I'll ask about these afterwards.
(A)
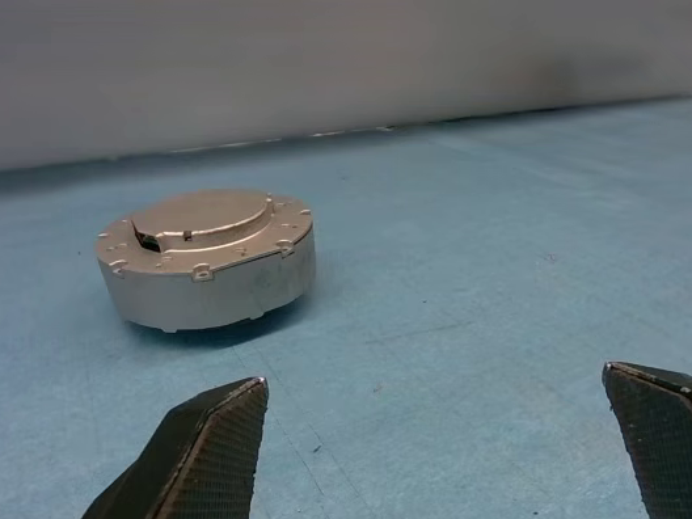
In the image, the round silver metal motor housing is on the left.
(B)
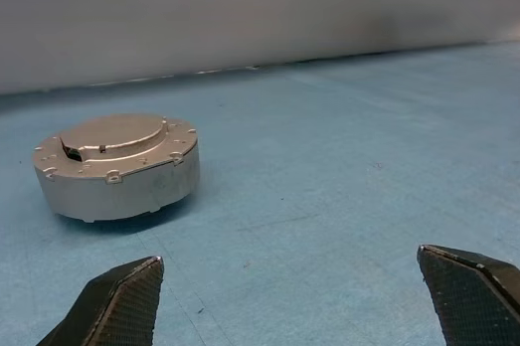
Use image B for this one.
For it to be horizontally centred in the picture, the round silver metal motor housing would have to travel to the right.
